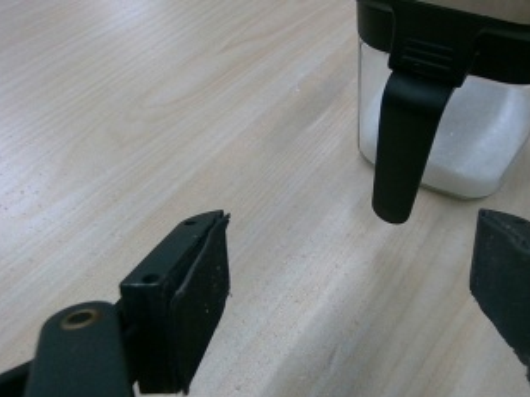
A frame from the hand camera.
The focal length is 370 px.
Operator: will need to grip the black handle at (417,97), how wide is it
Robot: 1.6 centimeters
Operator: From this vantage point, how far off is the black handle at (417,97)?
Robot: 11.2 centimeters
